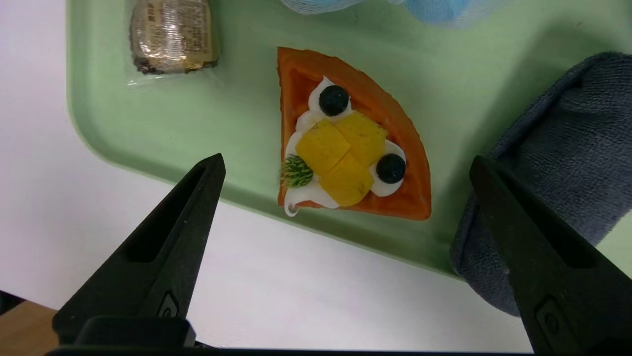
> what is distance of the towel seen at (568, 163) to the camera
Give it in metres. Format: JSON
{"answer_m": 0.130}
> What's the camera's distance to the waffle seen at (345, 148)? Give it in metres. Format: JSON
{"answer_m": 0.135}
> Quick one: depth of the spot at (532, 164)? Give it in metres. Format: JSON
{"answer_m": 0.142}
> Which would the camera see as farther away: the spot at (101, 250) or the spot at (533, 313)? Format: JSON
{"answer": "spot at (101, 250)"}
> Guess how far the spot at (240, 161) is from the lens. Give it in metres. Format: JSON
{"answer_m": 0.205}
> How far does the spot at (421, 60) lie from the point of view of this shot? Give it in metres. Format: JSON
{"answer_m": 0.168}
